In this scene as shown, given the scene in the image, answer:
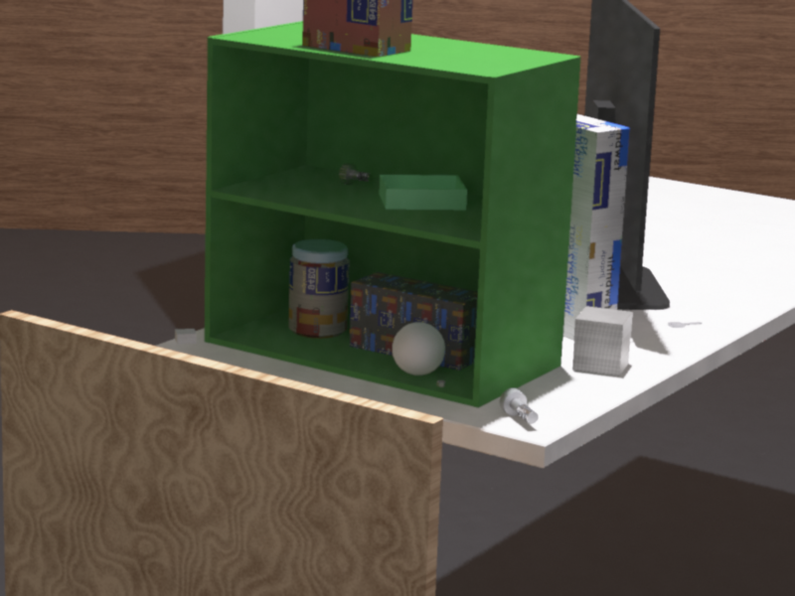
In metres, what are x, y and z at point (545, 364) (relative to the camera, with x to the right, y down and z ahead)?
(0.190, 0.085, 2.538)

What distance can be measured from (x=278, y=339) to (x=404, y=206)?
0.268 meters

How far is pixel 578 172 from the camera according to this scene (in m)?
2.635

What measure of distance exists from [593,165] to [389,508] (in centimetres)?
70.6

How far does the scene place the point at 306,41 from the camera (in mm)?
2465

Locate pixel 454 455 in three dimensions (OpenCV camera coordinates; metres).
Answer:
(0.122, 0.335, 4.194)

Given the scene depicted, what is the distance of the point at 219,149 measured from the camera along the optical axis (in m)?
2.560

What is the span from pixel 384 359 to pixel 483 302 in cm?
23.2

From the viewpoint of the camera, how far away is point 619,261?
2679 mm

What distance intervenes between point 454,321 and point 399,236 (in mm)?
216

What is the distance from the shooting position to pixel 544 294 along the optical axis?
250.0 centimetres

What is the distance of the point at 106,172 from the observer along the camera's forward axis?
588.6 cm

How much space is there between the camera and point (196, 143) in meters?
5.870

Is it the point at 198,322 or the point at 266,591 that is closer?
the point at 266,591

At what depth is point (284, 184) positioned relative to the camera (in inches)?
102.91

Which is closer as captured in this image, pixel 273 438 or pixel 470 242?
pixel 273 438

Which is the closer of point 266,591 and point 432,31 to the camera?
point 266,591
